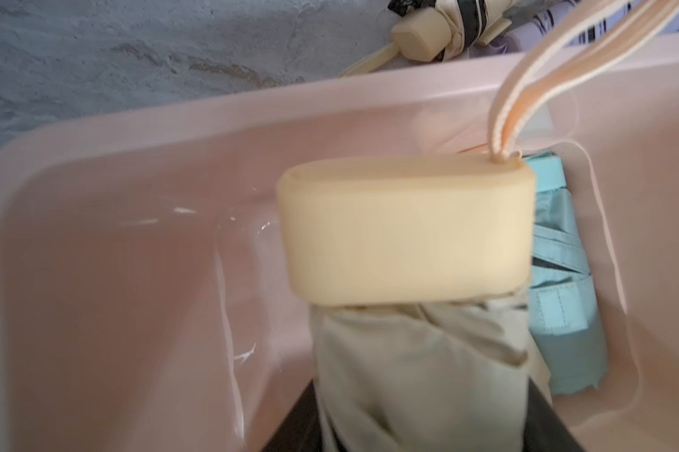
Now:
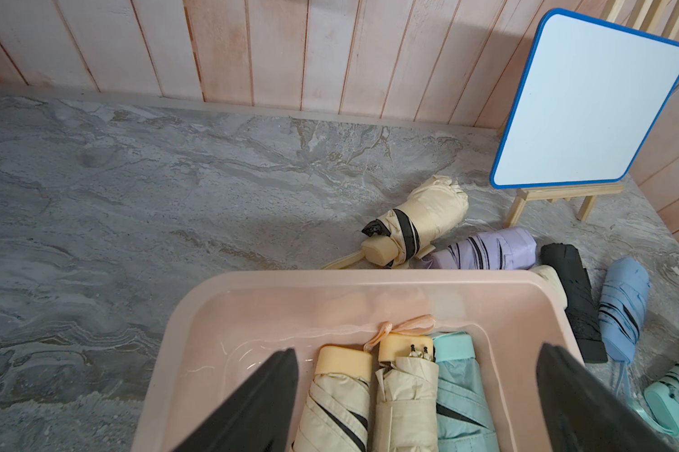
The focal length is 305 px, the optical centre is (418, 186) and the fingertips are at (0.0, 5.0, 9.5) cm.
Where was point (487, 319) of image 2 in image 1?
[599, 131]
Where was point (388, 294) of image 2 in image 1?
[430, 110]
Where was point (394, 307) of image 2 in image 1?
[441, 129]
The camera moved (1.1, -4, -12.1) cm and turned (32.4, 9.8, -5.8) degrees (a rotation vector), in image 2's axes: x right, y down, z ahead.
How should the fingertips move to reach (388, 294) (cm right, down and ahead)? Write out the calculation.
Same point in image 1: (430, 110)
Lens distortion: small, but non-square pixels can throw off triangulation
Estimated depth ≈ 24.8 cm
Right of the camera ≈ -2.4 cm
Down from the camera ≈ 8.2 cm
From the fingertips = (right, down, depth) − fingertips = (-2.4, 8.2, 24.8) − (0.0, 5.0, 9.5) = (-2.4, 3.2, 15.3) cm
If I closed now, would that point be between the fingertips? no
